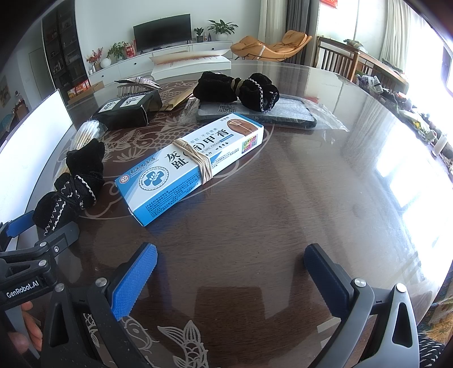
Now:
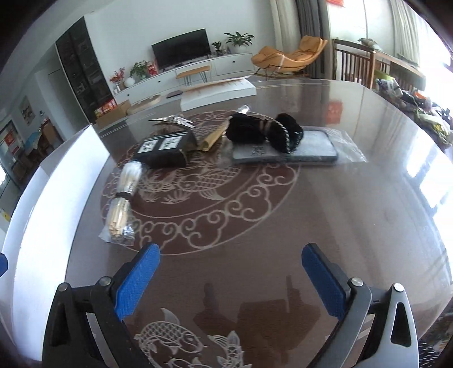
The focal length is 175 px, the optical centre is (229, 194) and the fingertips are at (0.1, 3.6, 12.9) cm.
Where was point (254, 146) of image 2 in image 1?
[222, 105]
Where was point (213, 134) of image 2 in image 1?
[179, 96]
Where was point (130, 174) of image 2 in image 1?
[85, 133]
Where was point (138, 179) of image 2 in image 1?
[93, 139]
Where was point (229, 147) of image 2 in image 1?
[195, 106]
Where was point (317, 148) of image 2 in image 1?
[293, 112]
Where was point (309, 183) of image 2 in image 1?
[283, 144]
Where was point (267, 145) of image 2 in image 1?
[238, 105]
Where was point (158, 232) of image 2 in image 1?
[104, 193]
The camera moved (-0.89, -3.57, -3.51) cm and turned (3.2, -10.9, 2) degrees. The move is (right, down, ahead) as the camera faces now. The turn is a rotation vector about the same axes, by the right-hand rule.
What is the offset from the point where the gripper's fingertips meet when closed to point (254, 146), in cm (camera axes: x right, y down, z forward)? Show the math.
Same point in image 1: (222, 105)
Lens distortion: too large to triangulate
Estimated depth ≈ 25.3 cm
Right of the camera ≈ 3.8 cm
Down from the camera ≈ -7.1 cm
Offset = (right, down, depth) − fingertips = (3.8, -7.1, 25.3) − (0.1, 3.6, 12.9) = (3.7, -10.7, 12.4) cm
Between the fingers? no
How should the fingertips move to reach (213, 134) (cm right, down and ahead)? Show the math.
Same point in image 1: (179, 96)
Lens distortion: too large to triangulate
Estimated depth ≈ 29.2 cm
Right of the camera ≈ -2.8 cm
Down from the camera ≈ -10.4 cm
Offset = (right, down, depth) − fingertips = (-2.8, -10.4, 29.2) − (0.1, 3.6, 12.9) = (-2.9, -14.0, 16.3) cm
Between the fingers? no
